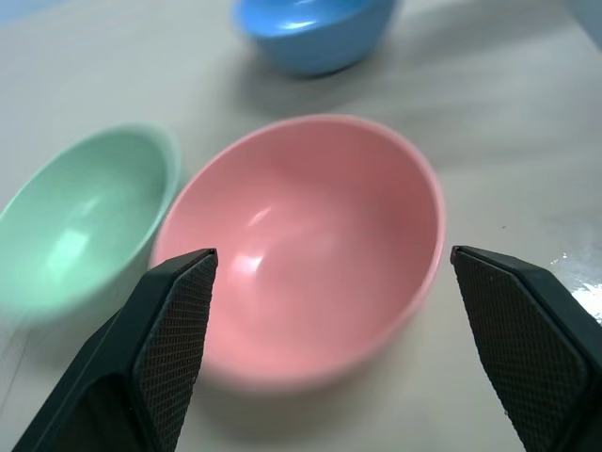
Prompt: What depth would a depth sensor at the camera report for the pink bowl located at 310,245, in centimeters?
Response: about 21.8 cm

Prompt: Quick one: depth of point 173,211, in centimeters?
Response: about 20.4 cm

Prompt: Point 584,313 vs point 368,61: is the first one nearer the camera?
Response: yes

Prompt: How far back from the lens is point 376,105, in centimeters?
Response: about 26.2 cm

Prompt: What's the distance from my viewpoint to point 503,284, in centimeters?
Response: about 7.7 cm

Prompt: Is point 467,250 more in the foreground than point 561,402?
Response: no

Prompt: Please determine how far apart the pink bowl located at 310,245 and point 503,284 are. In centimeters, please.
Response: about 14.5 cm

